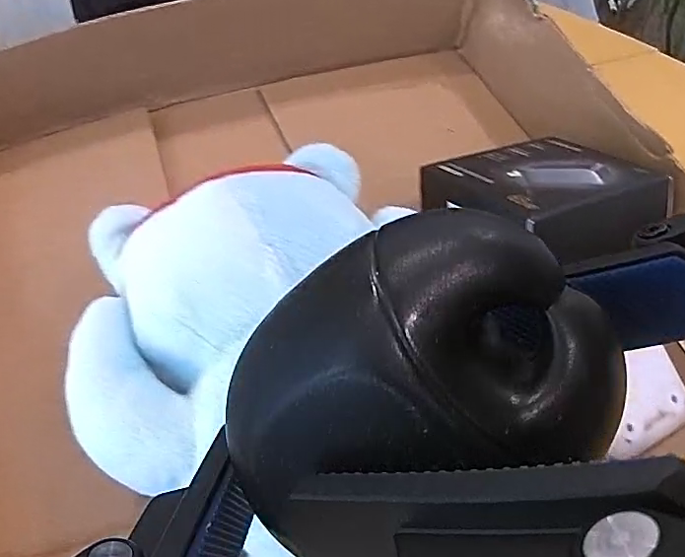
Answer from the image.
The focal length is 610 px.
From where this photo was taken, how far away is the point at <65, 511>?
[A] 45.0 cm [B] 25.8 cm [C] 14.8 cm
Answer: [B]
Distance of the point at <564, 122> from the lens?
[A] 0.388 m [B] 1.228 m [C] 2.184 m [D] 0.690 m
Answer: [A]
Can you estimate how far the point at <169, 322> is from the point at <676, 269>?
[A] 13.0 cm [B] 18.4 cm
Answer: [B]
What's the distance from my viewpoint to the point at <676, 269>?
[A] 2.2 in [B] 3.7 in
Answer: [B]
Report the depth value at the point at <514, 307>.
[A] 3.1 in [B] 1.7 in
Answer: [A]
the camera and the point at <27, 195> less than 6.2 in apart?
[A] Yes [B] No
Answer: [B]
